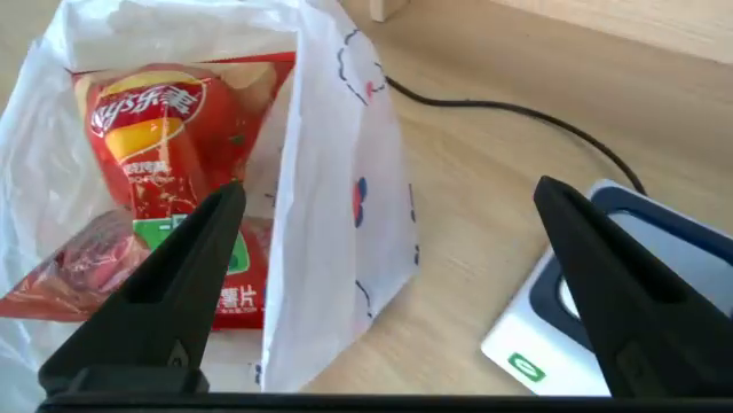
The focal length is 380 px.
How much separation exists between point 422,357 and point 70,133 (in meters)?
0.265

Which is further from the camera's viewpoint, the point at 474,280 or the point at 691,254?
the point at 474,280

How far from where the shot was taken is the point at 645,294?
0.246 feet

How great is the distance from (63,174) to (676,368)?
12.19 inches

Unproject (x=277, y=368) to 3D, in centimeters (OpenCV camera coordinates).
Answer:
(-2.9, 5.5, 12.5)

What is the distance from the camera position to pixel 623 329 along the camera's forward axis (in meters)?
0.078

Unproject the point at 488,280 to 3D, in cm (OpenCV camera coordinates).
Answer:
(7.8, 4.7, 23.3)

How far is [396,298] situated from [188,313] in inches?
6.38

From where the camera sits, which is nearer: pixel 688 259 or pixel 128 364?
pixel 128 364

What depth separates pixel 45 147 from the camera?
0.770 feet

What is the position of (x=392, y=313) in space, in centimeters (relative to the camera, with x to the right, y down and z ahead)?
(1.6, 6.4, 22.3)

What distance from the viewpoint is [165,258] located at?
85 mm

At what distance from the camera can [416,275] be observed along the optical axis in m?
0.237

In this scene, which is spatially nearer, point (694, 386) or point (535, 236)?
point (694, 386)

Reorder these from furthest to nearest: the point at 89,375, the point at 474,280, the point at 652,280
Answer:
1. the point at 474,280
2. the point at 652,280
3. the point at 89,375

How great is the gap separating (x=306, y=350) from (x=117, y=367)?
0.277 feet

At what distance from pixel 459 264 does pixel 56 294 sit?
8.43 inches

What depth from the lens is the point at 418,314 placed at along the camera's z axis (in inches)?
8.77

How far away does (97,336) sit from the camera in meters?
0.066

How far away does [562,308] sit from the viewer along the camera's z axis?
15.9cm

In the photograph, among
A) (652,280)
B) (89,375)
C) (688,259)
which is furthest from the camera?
(688,259)

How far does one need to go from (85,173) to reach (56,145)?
23 mm

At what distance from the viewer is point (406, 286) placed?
233 millimetres
